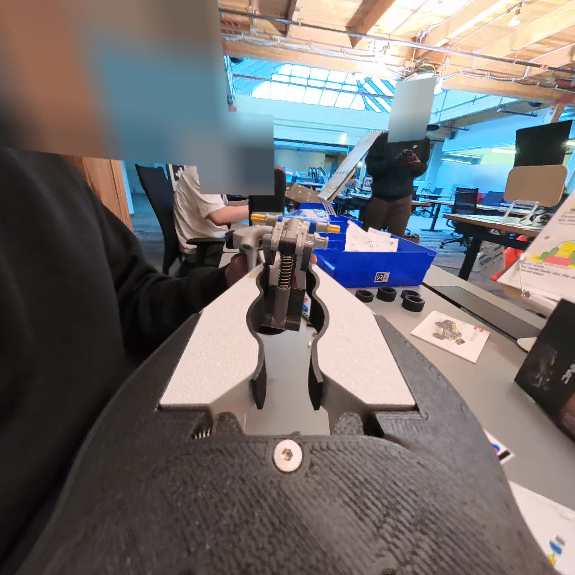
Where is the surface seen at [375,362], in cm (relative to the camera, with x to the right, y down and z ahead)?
(2.7, 2.3, 7.4)

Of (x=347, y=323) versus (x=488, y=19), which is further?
(x=488, y=19)

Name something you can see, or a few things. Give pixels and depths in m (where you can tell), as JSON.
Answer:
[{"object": "grey table", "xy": [466, 389]}, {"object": "leaflet", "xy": [449, 336], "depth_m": 0.458}, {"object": "small lego assembly", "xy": [284, 249], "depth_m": 0.120}]

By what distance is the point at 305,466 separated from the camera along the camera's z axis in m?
0.05

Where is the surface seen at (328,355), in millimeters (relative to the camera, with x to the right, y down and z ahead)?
(13, 21, 77)

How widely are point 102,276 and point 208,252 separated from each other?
4.113 feet

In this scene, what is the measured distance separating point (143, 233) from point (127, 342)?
157.27 inches

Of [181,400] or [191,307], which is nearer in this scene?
[181,400]

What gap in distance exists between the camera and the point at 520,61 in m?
4.19

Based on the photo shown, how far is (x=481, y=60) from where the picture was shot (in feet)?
14.67

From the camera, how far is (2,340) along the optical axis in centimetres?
18.5

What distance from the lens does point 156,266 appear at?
2.67 metres

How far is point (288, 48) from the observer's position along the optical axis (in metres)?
4.16

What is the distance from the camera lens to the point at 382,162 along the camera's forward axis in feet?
6.00

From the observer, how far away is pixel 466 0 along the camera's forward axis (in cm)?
341.9

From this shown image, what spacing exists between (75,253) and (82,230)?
35 millimetres

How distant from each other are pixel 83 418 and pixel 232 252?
2.088 ft
